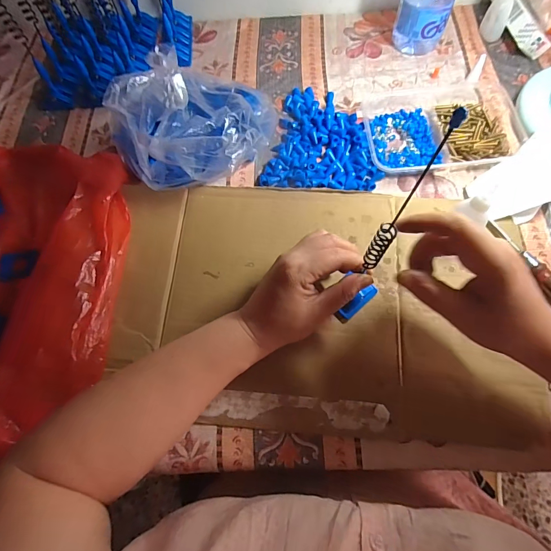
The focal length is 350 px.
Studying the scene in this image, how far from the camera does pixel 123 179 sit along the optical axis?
1.316 ft

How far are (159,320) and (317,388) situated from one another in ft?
0.560

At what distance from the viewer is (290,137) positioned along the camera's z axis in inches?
16.70

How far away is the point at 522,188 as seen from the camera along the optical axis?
36.9cm

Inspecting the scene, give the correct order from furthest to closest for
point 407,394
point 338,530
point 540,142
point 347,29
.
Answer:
point 347,29, point 540,142, point 407,394, point 338,530

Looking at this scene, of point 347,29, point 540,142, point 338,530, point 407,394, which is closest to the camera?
point 338,530

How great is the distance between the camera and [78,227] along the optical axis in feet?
1.178

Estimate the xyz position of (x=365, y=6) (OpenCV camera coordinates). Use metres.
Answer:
(0.136, -0.405, 0.520)

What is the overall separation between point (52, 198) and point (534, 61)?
64.2cm

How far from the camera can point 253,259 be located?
36.9 centimetres

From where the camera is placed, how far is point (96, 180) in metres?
0.393

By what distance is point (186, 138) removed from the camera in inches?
13.45

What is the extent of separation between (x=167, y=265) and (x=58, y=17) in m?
0.362

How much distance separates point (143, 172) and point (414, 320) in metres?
0.318

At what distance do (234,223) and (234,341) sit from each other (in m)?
0.147

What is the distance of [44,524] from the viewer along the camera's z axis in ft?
0.688

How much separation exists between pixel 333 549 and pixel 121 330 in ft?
0.828

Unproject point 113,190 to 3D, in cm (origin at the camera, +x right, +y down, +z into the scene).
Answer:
(-18.2, -9.6, 38.8)

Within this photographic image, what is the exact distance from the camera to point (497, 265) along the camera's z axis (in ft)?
0.723

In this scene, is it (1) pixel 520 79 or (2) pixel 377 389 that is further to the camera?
(1) pixel 520 79

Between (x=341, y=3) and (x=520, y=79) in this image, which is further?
(x=341, y=3)

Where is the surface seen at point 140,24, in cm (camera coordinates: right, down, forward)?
(-20.0, -37.0, 50.9)

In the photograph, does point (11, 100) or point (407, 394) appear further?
point (11, 100)
